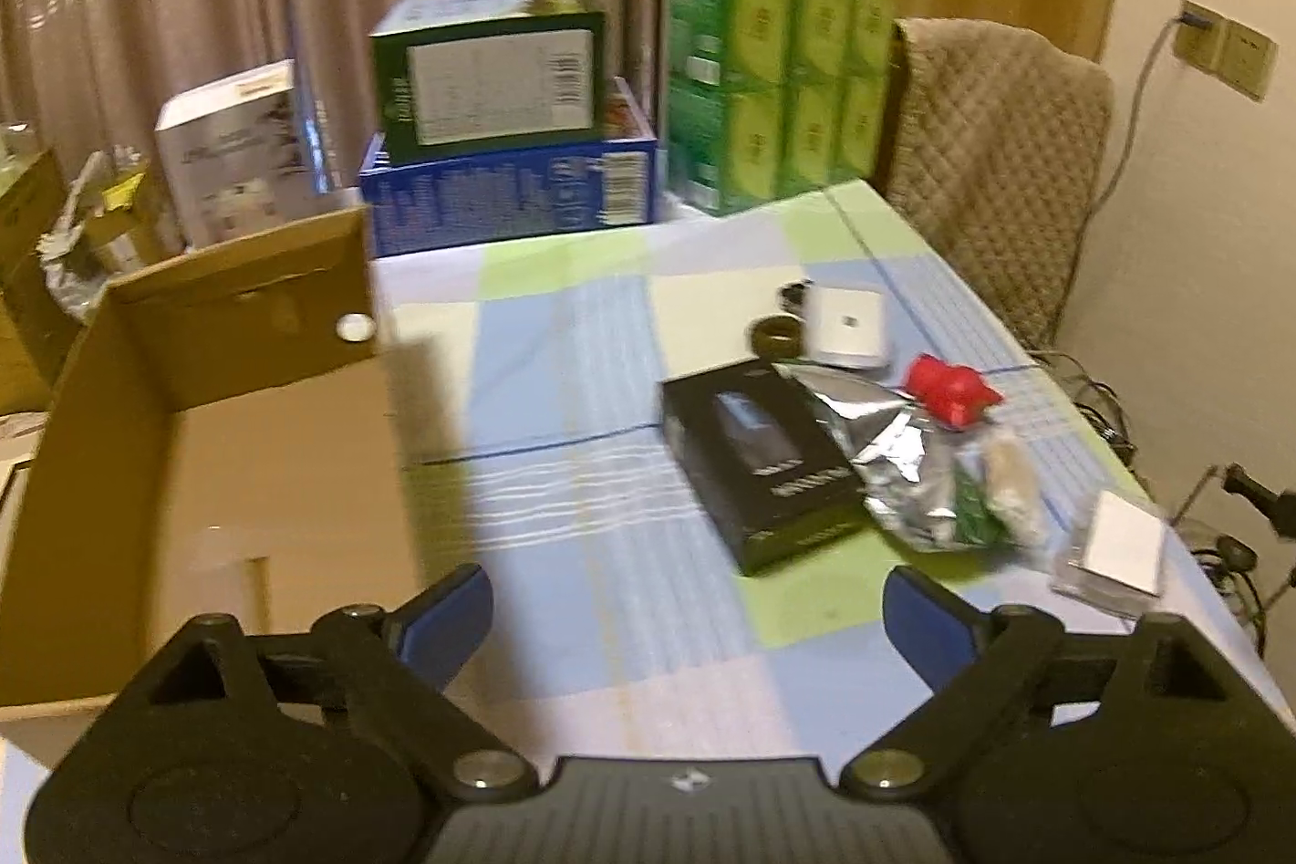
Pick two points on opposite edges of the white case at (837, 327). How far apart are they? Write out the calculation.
Physical size ≈ 6.4 cm
Endpoints: (802, 323), (886, 333)
Size in the image = √((886 − 802)² + (333 − 323)²) = 85 px
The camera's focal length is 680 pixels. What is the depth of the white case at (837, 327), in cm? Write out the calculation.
Depth = focal length × physical size / size in the image = 680 × 6.4 / 85 = 51.2 cm
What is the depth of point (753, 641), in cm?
34.3
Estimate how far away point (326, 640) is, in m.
0.083
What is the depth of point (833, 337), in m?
0.488
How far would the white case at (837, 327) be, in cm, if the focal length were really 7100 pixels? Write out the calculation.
Depth = focal length × physical size / size in the image = 7100 × 6.4 / 85 = 534.6 cm
